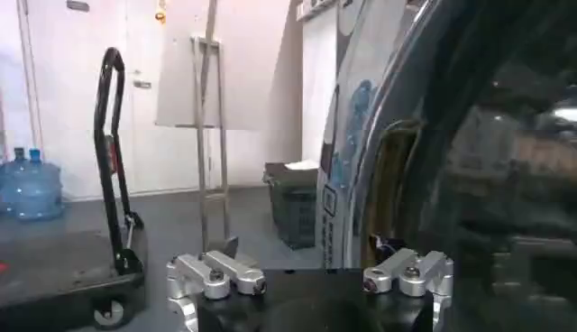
Which is farther out, the point at (68, 256) or the point at (138, 146)?
Answer:
the point at (138, 146)
Which one's nearer, the point at (230, 118) or the point at (105, 41)?
Answer:
the point at (230, 118)
Estimate the distance between the camera and the point at (191, 86). (Unit: meters)
Answer:
about 1.34 m
Please compute the straight-line distance between the point at (230, 118) and the point at (191, 86). (Unit: meters)
Answer:
about 0.23 m
